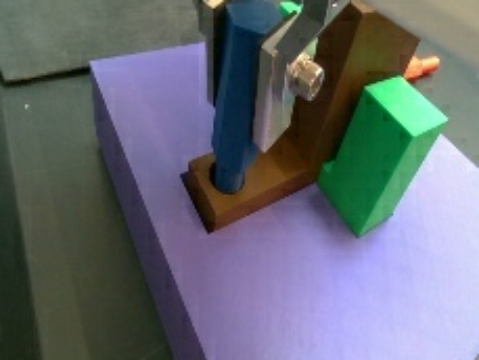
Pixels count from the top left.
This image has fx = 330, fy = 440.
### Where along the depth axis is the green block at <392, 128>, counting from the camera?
Approximately 15.2 centimeters.

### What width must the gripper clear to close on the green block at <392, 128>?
Approximately 3.8 centimeters.

